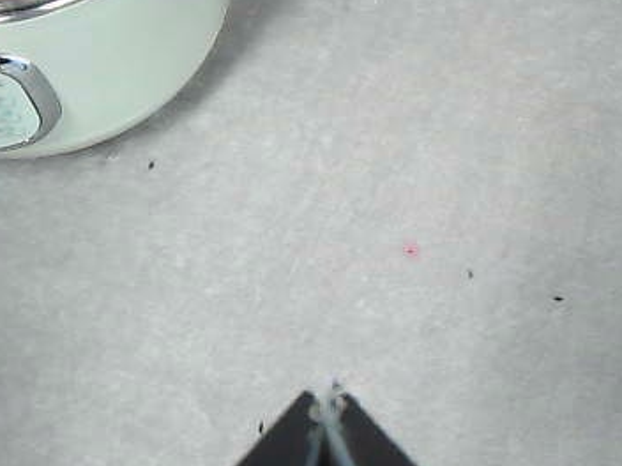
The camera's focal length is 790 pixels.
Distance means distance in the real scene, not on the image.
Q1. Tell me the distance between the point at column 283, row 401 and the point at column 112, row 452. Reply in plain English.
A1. The distance separating the point at column 283, row 401 and the point at column 112, row 452 is roughly 91 mm.

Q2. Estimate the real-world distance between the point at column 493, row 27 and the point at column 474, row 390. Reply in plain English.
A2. The vector from the point at column 493, row 27 to the point at column 474, row 390 has a length of 246 mm.

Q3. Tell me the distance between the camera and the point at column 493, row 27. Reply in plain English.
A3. The z-distance from the camera to the point at column 493, row 27 is 533 mm.

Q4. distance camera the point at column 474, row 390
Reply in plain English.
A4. Relative to the camera, the point at column 474, row 390 sits at a depth of 437 mm.

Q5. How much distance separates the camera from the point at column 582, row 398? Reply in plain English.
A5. Seen from the camera, the point at column 582, row 398 lies at a depth of 441 mm.

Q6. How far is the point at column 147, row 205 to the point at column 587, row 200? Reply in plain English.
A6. The distance of the point at column 147, row 205 from the point at column 587, row 200 is about 266 mm.

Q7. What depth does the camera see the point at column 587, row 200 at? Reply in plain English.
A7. The camera sees the point at column 587, row 200 at a depth of 489 mm.

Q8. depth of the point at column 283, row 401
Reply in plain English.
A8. Seen from the camera, the point at column 283, row 401 lies at a depth of 427 mm.

